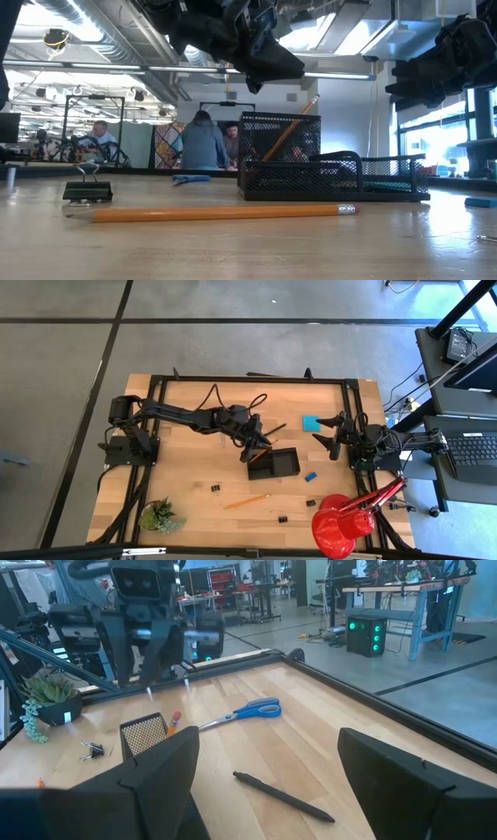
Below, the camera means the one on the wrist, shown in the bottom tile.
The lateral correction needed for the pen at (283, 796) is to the right.
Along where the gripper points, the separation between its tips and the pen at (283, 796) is 15.3 centimetres.
